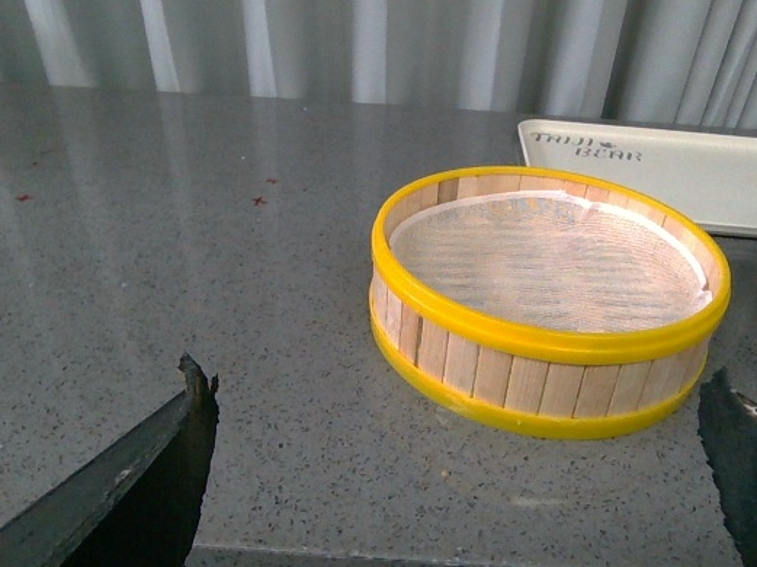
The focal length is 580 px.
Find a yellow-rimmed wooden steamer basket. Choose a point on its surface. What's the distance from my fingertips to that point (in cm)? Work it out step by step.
Where the fingertips would meet: at (450, 403), depth ≈ 10.2 cm
Yellow-rimmed wooden steamer basket: at (541, 380), depth ≈ 28.3 cm
Ahead = object depth - fingertip depth = 28.3 - 10.2 = 18.1 cm
Right of the fingertips ≈ 6.0 cm
Down from the fingertips ≈ 2.7 cm
Distance = √(ahead² + right² + down²) = √(18.1² + 6.0² + 2.7²) = 19.3 cm
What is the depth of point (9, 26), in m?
0.786
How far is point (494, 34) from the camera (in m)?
0.742
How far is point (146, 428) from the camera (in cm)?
8.3
